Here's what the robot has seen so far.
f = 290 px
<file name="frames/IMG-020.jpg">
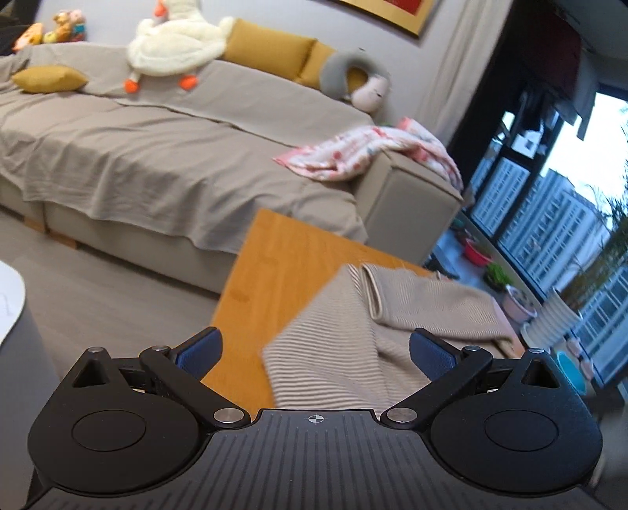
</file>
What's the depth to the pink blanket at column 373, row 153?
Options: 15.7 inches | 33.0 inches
33.0 inches
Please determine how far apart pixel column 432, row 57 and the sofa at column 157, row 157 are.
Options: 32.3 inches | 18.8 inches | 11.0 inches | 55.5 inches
55.5 inches
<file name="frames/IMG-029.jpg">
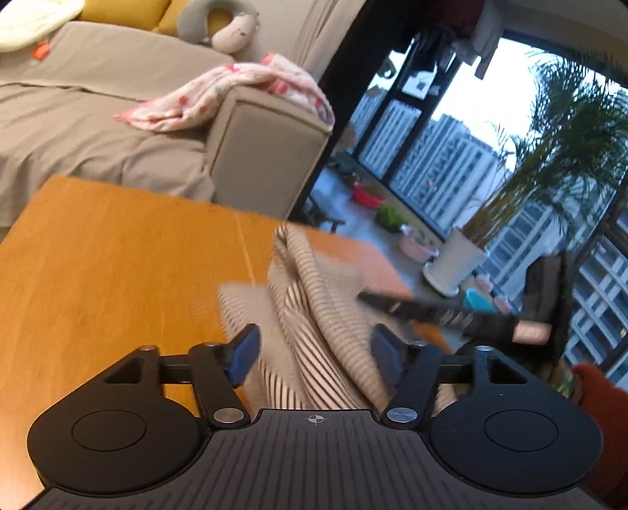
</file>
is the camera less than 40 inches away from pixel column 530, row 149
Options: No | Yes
No
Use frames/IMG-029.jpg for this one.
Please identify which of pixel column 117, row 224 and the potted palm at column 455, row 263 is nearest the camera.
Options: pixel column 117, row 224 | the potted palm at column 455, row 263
pixel column 117, row 224
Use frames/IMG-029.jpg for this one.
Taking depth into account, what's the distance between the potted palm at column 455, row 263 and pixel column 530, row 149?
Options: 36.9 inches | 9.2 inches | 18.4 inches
36.9 inches
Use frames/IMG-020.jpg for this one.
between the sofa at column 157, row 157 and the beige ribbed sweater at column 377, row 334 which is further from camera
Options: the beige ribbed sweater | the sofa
the sofa
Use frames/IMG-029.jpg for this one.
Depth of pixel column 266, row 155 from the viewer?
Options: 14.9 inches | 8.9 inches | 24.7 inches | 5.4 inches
24.7 inches
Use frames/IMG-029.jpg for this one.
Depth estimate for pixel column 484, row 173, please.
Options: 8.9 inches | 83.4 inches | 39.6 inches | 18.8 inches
83.4 inches
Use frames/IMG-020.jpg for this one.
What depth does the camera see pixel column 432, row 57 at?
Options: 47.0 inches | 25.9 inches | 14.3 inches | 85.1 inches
47.0 inches
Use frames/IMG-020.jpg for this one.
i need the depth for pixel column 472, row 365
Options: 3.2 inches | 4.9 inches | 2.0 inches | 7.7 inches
3.2 inches
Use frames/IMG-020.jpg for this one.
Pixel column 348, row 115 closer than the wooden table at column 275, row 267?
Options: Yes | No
No
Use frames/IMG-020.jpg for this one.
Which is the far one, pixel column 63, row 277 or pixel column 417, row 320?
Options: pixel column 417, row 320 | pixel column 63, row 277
pixel column 63, row 277
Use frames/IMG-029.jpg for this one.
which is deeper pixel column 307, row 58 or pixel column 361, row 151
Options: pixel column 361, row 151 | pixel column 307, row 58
pixel column 361, row 151
